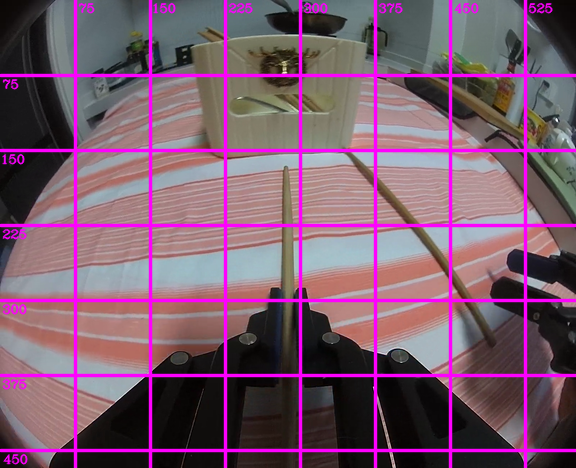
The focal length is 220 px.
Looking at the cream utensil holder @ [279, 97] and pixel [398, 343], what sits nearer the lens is pixel [398, 343].
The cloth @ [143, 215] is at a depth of 0.170 m.
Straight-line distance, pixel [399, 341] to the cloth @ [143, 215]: 0.219 m.
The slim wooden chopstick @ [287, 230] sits 0.156 m from the camera.
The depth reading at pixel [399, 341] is 0.109 m.
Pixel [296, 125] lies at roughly 0.192 m from the camera.
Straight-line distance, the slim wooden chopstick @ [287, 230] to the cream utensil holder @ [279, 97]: 0.120 m.
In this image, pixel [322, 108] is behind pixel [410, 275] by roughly 0.045 m.
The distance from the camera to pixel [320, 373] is 0.062 m.
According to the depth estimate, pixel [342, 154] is 0.219 m from the camera.
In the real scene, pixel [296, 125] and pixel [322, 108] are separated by 0.030 m, point to point.
